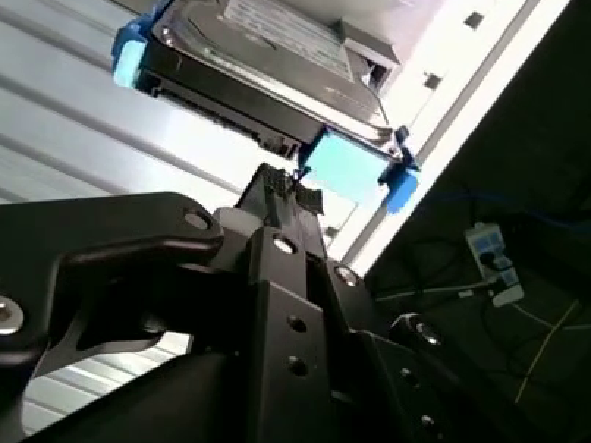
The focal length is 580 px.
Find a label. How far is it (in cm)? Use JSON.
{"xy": [254, 12], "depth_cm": 26.1}
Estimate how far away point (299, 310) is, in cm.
9.9
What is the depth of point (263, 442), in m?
0.068
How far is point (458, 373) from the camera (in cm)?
10.9
